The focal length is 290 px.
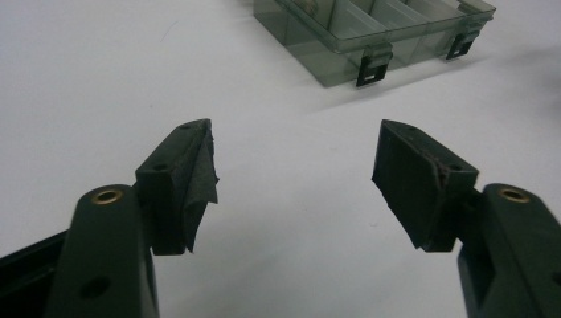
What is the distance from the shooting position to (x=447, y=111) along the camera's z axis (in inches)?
9.04

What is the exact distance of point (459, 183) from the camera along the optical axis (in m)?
0.074

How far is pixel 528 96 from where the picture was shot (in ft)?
0.859

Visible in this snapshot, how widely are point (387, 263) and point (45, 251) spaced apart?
0.447 ft

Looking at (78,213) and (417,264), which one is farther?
(417,264)

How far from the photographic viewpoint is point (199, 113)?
0.191 m

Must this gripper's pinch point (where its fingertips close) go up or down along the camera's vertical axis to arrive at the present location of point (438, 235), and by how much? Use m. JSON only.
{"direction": "down", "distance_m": 0.026}

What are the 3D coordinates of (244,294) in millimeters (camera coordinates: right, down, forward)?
(-16, 59, 126)

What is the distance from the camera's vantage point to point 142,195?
0.238 ft

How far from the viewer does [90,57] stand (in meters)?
0.212

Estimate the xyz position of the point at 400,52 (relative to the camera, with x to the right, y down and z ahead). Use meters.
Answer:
(0.100, -0.090, 0.240)

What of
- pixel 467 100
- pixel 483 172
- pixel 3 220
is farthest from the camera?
pixel 467 100

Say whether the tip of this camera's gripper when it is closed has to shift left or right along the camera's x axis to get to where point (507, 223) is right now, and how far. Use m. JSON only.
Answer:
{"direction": "right", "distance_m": 0.045}

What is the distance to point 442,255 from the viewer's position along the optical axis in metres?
0.150

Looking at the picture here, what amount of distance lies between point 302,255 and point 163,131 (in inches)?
4.36

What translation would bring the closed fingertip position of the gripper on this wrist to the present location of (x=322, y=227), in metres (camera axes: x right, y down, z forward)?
(0.017, 0.040, 0.043)

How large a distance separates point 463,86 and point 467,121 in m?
0.049

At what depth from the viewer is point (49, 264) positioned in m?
0.062

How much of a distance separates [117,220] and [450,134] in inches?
8.77

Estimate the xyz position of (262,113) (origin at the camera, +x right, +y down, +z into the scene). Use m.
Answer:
(-0.013, -0.032, 0.199)

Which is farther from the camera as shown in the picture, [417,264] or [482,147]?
[482,147]

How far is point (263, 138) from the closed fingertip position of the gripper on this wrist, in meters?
0.079

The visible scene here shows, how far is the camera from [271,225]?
14.8 cm

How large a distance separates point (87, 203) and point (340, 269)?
11.1cm

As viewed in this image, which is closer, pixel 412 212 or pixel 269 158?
pixel 412 212

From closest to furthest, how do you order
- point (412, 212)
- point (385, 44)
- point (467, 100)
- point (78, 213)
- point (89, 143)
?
1. point (78, 213)
2. point (412, 212)
3. point (89, 143)
4. point (385, 44)
5. point (467, 100)

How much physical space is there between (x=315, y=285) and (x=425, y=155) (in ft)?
0.269
